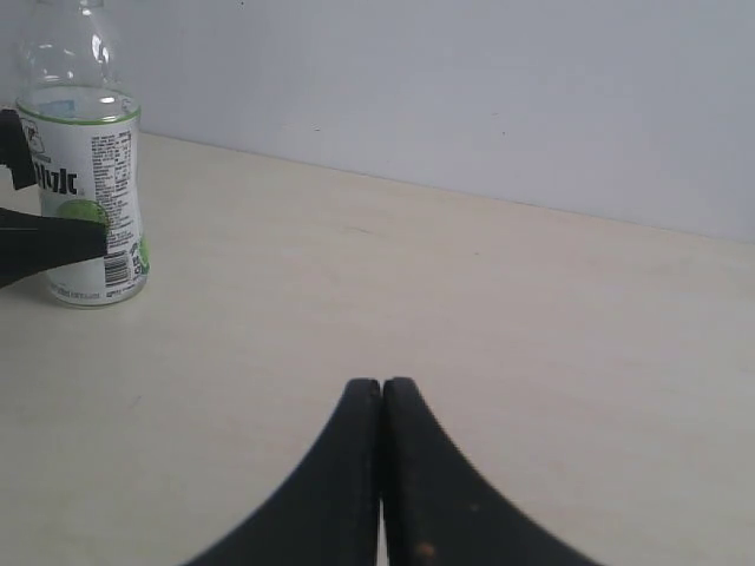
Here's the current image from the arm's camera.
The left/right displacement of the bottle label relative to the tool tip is 15.7 cm left.
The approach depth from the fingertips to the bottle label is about 21.7 cm.
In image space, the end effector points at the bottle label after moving up.
